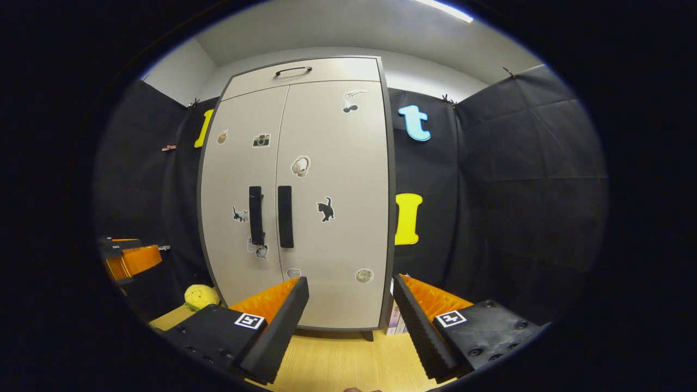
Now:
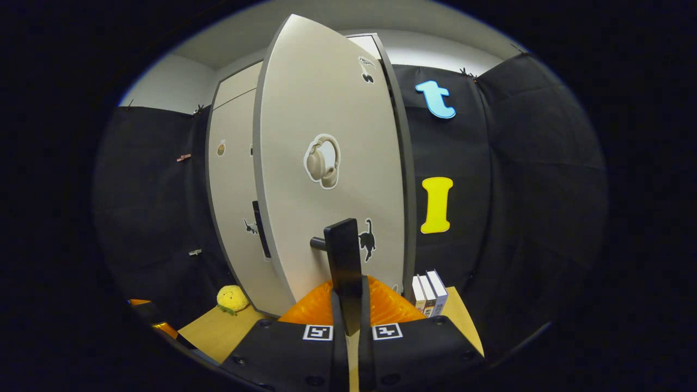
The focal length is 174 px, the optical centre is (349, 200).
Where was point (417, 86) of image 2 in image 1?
[400, 109]
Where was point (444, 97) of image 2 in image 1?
[422, 121]
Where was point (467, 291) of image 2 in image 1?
hidden
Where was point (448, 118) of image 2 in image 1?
[423, 141]
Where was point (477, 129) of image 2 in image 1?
[449, 153]
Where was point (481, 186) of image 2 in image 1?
[448, 202]
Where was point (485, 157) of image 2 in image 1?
[454, 177]
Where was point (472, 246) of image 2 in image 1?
[439, 256]
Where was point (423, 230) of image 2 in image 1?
[395, 241]
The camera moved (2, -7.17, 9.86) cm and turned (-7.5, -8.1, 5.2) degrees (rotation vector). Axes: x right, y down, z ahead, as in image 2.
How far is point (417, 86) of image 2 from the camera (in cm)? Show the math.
Match in image 1: (400, 109)
Lens distortion: too large to triangulate
Estimated depth ≈ 65.5 cm
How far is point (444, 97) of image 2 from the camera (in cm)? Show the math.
Match in image 1: (422, 121)
Lens distortion: too large to triangulate
Estimated depth ≈ 63.6 cm
